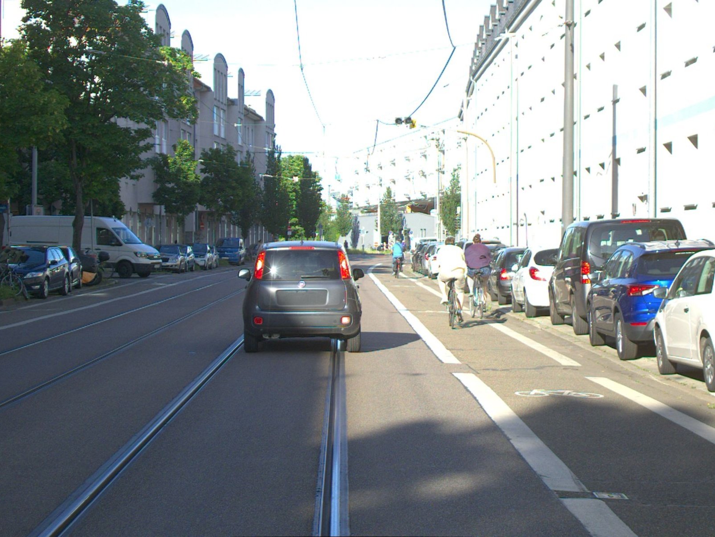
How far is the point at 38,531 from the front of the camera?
7.99m

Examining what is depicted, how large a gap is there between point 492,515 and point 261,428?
4.06 meters

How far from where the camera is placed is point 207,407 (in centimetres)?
1375

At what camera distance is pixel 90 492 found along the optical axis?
9159 mm

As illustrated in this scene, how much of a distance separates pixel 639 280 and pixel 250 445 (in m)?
9.92

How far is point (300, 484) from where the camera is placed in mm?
9569

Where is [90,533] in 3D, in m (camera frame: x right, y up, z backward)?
(-1.39, -1.37, -7.98)

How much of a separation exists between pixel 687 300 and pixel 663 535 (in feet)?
31.4

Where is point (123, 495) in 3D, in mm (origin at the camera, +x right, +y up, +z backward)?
(-1404, -1350, -9162)

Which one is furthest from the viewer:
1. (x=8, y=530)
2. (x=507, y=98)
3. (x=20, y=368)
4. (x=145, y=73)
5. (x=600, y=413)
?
(x=507, y=98)

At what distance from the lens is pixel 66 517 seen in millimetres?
8330

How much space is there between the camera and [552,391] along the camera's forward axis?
618 inches

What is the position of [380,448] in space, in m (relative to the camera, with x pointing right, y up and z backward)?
(0.17, -1.30, -11.20)

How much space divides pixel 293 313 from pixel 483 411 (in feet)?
21.3

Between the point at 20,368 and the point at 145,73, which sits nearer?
the point at 20,368

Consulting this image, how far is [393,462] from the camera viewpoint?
10466 millimetres

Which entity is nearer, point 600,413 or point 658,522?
point 658,522

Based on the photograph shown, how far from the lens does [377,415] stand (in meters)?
13.2

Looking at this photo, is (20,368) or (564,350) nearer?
(20,368)

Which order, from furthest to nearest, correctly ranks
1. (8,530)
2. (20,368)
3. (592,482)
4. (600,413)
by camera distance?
(20,368)
(600,413)
(592,482)
(8,530)

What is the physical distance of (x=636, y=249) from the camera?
2129 cm

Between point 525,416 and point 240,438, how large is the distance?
2.86 metres

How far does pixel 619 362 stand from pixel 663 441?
27.6 ft
